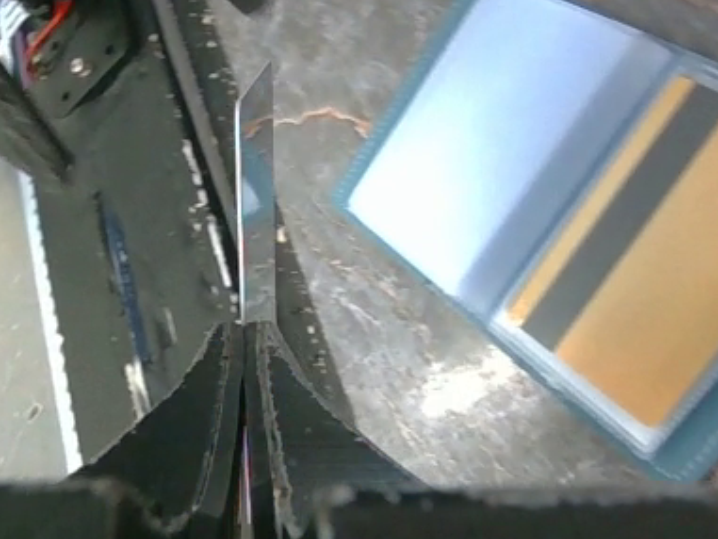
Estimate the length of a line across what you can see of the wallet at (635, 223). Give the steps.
Actual size ≈ 10.4 cm
Endpoints: (561, 397), (706, 59)
Size in the image = √((706 - 561)² + (397 - 59)²) = 368 px
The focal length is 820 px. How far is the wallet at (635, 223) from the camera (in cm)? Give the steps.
Depth = focal length · actual size / size in the image = 820 · 10.4 / 368 = 23.2 cm
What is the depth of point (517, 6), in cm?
26.8
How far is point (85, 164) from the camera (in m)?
0.434
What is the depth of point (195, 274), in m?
0.364
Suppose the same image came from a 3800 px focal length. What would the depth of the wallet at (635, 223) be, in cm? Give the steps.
Depth = focal length · actual size / size in the image = 3800 · 10.4 / 368 = 107.4 cm
